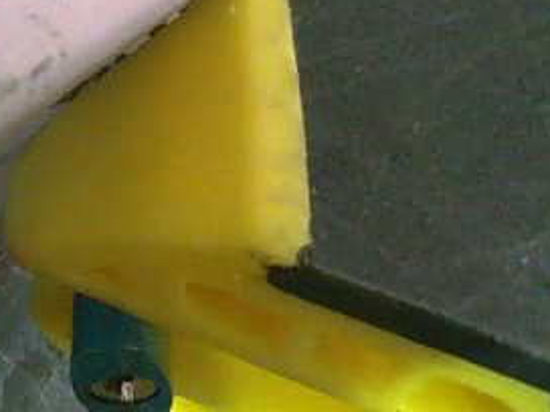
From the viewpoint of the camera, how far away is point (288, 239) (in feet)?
0.218

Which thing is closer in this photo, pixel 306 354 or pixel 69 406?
pixel 306 354

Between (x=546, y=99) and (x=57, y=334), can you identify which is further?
(x=57, y=334)

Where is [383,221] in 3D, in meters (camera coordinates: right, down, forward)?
(0.009, 0.001, 0.069)

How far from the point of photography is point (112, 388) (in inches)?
3.61

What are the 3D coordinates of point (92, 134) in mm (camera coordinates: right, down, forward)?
(-20, -8, 85)

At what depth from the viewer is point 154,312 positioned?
0.081 m

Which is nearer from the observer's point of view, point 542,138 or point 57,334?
point 542,138

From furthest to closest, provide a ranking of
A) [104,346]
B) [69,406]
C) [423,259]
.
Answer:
[69,406]
[104,346]
[423,259]

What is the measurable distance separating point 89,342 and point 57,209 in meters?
0.017

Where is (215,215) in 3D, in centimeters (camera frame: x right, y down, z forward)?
(-0.5, 0.1, 6.9)

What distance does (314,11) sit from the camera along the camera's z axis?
7.9 cm

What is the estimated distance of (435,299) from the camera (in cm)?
6.6

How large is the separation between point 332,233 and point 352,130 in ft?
0.035

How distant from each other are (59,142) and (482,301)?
0.048m

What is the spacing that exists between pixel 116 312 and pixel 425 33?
4.5 cm

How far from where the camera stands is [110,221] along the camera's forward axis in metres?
0.077

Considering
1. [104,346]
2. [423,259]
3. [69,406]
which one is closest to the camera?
[423,259]

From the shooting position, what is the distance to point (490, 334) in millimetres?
65

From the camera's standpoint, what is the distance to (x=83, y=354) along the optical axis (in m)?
0.089

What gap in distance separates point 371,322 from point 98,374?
3.6 centimetres

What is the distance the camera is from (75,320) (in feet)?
0.306

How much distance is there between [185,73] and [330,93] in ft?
0.049
